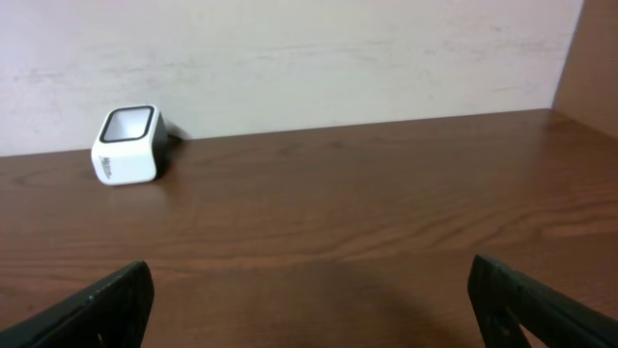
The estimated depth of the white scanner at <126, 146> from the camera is 17.6 inches.
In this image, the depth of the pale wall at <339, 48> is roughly 21.3 inches.
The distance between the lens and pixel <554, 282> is 11.0 inches.
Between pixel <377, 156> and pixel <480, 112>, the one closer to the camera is pixel <377, 156>.
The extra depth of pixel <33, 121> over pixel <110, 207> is 5.5 inches.
